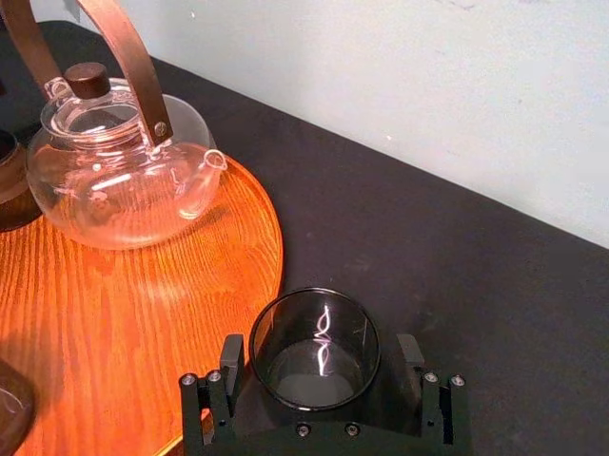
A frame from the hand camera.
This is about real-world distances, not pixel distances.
Let me check the distance from the spot at column 81, row 431 to the spot at column 585, row 258. Roughly is fine. Reply in plain English.
=> 363 millimetres or so.
What's the camera depth reading for the spot at column 585, row 258? Roughly is fine. Reply in plain English.
=> 287 millimetres or so.
Which one's further back, the spot at column 194, row 324 or the spot at column 343, row 83? Reply in plain English.
=> Farther: the spot at column 343, row 83
How much further from the lens than the spot at column 81, row 431 is the spot at column 163, row 241? Roughly is fine. Reply in plain English.
=> Depth difference is 96 millimetres.
Depth reading at the spot at column 504, row 260? Roughly is fine. Reply in plain English.
=> It's roughly 287 millimetres from the lens.
Tell me the distance from the camera to the spot at column 182, row 187. Roughly is fine. Reply in plain English.
=> Maybe 268 millimetres.
